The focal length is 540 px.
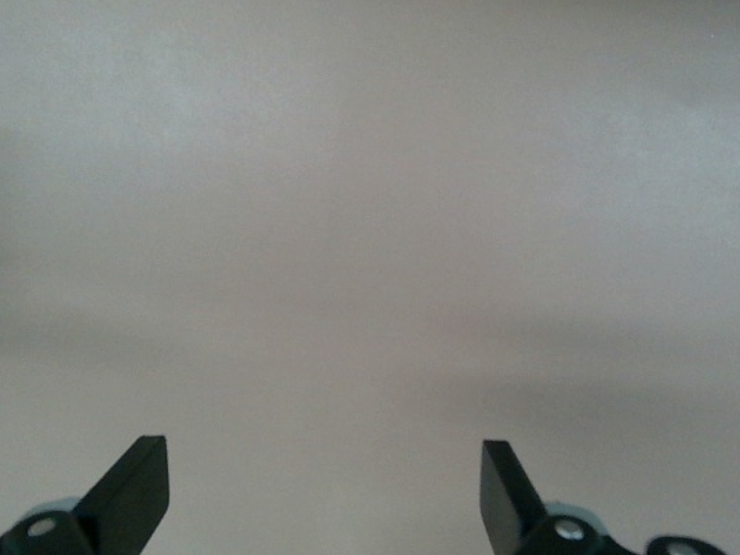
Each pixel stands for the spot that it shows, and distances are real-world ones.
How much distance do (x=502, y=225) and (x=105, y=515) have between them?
496mm

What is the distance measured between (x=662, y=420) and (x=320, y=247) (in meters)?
0.418

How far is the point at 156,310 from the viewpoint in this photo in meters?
0.580

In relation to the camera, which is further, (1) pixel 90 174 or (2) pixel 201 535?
(2) pixel 201 535

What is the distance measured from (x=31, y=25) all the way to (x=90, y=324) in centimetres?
32.0

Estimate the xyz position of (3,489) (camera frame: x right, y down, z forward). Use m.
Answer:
(-0.423, 0.245, 0.615)

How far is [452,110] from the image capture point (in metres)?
0.543

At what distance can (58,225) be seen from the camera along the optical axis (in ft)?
1.863

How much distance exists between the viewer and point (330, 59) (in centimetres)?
53.7

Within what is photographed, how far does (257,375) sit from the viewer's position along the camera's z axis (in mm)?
588

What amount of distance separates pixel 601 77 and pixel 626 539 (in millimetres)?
506

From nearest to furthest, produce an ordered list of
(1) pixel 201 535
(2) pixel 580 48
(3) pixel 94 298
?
(2) pixel 580 48, (3) pixel 94 298, (1) pixel 201 535

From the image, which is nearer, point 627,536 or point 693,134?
point 693,134

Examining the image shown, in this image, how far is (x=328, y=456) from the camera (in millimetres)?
600

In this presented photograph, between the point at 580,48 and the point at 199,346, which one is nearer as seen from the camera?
the point at 580,48

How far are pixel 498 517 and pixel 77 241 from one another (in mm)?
568

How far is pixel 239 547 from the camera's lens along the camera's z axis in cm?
62.0

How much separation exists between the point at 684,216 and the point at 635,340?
0.459 feet

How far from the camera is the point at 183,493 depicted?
2.002 ft

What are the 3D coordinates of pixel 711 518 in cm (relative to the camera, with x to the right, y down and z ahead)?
(38.1, 26.9, 60.2)

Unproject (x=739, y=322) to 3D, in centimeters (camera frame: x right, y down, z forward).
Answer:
(39.5, 4.8, 57.0)

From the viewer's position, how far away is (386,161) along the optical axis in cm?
55.2

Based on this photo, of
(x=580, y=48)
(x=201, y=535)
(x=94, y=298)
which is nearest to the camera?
(x=580, y=48)
